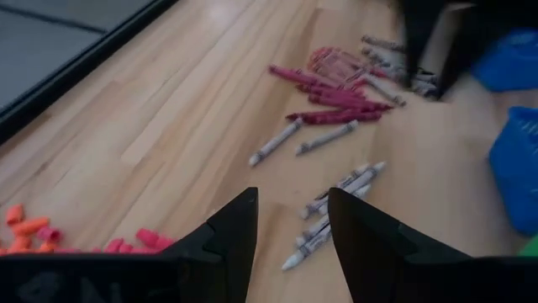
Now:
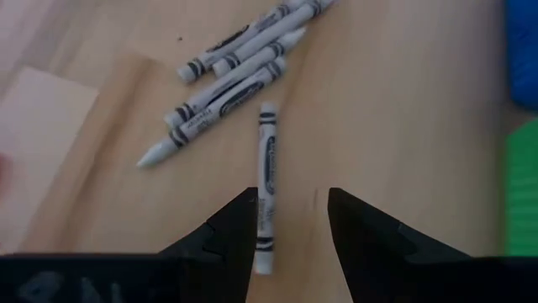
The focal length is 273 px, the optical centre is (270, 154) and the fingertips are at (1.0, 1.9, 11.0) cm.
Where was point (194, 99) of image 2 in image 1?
[311, 228]
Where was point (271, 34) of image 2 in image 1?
[350, 189]
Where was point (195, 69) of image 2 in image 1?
[309, 209]
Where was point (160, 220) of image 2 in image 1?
out of view
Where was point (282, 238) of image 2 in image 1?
out of view
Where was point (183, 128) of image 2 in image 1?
[307, 245]
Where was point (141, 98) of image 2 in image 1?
[279, 226]
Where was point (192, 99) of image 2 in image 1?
[310, 228]
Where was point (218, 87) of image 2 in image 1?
[325, 221]
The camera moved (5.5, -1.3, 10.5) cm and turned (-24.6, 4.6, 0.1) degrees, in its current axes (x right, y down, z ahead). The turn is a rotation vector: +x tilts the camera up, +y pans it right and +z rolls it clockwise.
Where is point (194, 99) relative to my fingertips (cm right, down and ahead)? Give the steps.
In image 1: (311, 228)
Lens distortion: small
Without the rotation = (311, 228) rotated by (24.6, -4.6, -0.1) degrees = (288, 108)
Disparity in x = 288 - 194 = 94 px
Pixels from centre = 288 - 270 = 18 px
Depth = (focal length × move right - pixels from centre × move ahead) / disparity = (273 × 5.5 - 18 × 10.5) / 94 = (1501.5 - 189) / 94 = 1312.5 / 94 = 14.0 cm
Right of the camera = (x - centre x) × depth / focal length = (194 - 270) × 14.0 / 273 = -3.9 cm
Down from the camera = (y - centre y) × depth / focal length = (99 - 154) × 14.0 / 273 = -2.8 cm
From the fingertips = (right, down, depth) - fingertips = (-3.9, -2.8, 14.0) - (1.0, 1.9, 11.0) = (-4.9, -4.7, 3.0) cm
Between the fingers? no
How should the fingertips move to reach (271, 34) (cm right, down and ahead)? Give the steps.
In image 1: (350, 189)
Lens distortion: small
Without the rotation = (350, 189) rotated by (24.6, -4.6, -0.1) degrees = (329, 69)
Disparity in x = 329 - 271 = 58 px
Pixels from centre = 329 - 270 = 59 px
Depth = (focal length × move right - pixels from centre × move ahead) / disparity = (273 × 5.5 - 59 × 10.5) / 58 = (1501.5 - 619.5) / 58 = 882 / 58 = 15.2 cm
Right of the camera = (x - centre x) × depth / focal length = (271 - 270) × 15.2 / 273 = 0.1 cm
Down from the camera = (y - centre y) × depth / focal length = (34 - 154) × 15.2 / 273 = -6.7 cm
From the fingertips = (right, down, depth) - fingertips = (0.1, -6.7, 15.2) - (1.0, 1.9, 11.0) = (-0.9, -8.6, 4.2) cm
Between the fingers? no
